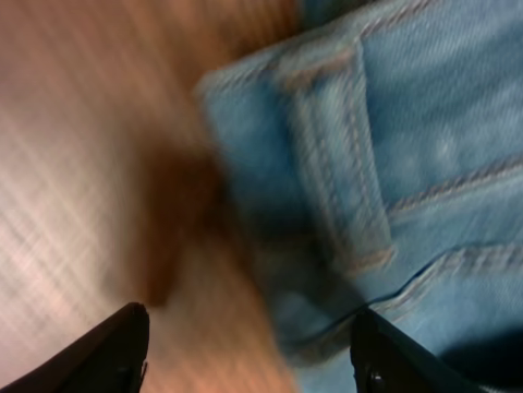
Scanning sideways across the image, starting from which edge, left or right, would the pocket at column 497, row 307 turn up sooner? Right
With x set to the denim at column 405, row 124's center column, would img[:, x:] contain the pocket at column 497, row 307's center? Yes
After a left-right mirror of this image, would the denim at column 405, row 124 sit in the left or right half? Left
If you crop this photo from the bottom edge upward, is the denim at column 405, row 124 the last of the two to be cut away, compared with the pocket at column 497, row 307? Yes
